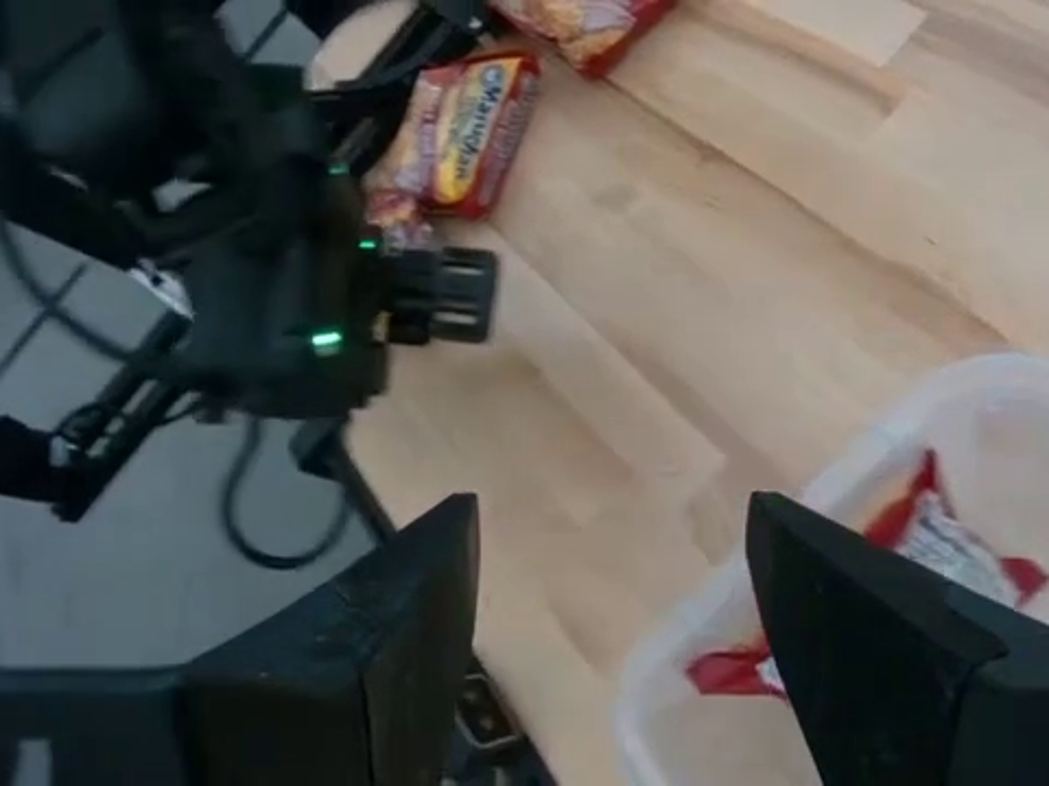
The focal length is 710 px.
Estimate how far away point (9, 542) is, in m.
2.277
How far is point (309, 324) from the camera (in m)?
0.279
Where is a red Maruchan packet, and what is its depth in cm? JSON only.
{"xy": [444, 164], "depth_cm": 53.1}
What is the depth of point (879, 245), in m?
0.394
